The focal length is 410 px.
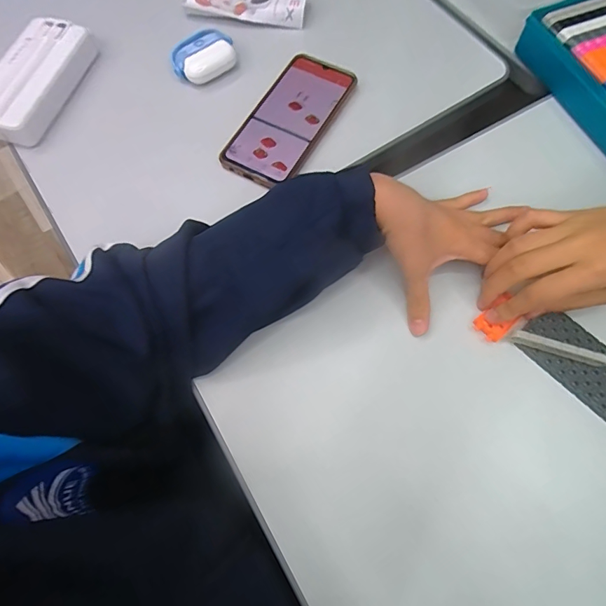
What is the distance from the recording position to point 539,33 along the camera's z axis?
0.437 m

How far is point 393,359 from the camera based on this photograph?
346 mm

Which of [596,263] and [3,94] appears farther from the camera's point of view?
[3,94]

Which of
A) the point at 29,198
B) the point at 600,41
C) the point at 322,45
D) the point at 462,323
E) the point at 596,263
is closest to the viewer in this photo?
the point at 596,263

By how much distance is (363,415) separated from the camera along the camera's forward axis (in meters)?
0.338

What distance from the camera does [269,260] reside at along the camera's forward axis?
0.994 feet

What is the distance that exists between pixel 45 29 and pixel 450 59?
49.2 cm

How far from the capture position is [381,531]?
0.308 metres

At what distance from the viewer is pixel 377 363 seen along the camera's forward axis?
0.346m

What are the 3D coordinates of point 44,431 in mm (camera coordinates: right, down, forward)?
(-146, 73, 232)

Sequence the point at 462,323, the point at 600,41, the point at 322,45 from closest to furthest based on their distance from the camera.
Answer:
the point at 462,323, the point at 600,41, the point at 322,45

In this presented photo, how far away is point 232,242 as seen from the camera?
1.032 ft

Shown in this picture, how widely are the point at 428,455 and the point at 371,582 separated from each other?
0.333ft

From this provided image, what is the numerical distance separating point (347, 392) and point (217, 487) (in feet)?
0.428

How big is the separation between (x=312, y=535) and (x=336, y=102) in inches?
15.98

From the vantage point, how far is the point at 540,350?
13.15 inches

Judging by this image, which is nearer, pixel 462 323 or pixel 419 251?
pixel 419 251

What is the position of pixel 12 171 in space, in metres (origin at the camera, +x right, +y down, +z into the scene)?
(-0.804, -0.364, 1.168)

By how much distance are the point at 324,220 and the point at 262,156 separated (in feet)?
0.508

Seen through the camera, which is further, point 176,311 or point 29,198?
point 29,198

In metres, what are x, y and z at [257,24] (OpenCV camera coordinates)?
(-0.052, -0.321, 0.491)

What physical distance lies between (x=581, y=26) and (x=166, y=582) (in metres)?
0.602

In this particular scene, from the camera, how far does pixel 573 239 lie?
0.302 metres
